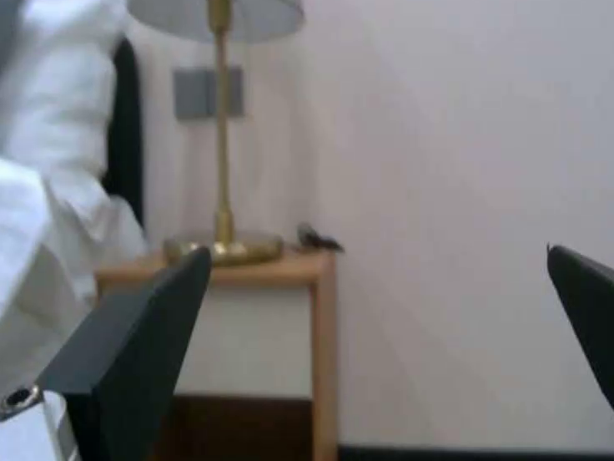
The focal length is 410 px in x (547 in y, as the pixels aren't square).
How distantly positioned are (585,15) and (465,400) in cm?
71.8

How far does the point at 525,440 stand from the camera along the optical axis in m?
0.943

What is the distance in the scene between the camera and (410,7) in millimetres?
936

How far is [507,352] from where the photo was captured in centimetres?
93.8

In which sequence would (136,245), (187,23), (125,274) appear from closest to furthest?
(125,274), (187,23), (136,245)

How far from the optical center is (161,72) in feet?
3.419

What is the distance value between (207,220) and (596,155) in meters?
0.927

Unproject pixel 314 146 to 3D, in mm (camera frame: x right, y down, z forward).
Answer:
(20, -151, 996)

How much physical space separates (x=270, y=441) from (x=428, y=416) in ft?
1.295

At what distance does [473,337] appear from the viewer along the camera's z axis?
0.951 meters

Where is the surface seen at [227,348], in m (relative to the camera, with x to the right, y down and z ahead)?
(-0.132, 0.149, 0.697)

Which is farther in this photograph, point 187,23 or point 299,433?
point 299,433

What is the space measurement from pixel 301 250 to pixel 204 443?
0.445 m

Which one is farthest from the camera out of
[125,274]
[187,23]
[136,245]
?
[136,245]

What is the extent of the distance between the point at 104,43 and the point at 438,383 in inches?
38.51

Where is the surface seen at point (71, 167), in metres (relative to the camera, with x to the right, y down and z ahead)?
(-0.468, -0.093, 0.860)

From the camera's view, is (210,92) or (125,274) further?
(210,92)

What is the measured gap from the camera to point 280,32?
34.19 inches

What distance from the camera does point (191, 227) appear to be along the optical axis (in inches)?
41.41

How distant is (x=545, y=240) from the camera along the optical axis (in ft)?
2.981

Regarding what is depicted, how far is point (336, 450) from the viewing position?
3.186 feet

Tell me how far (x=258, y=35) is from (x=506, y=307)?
73.1 cm

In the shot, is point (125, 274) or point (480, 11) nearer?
point (125, 274)
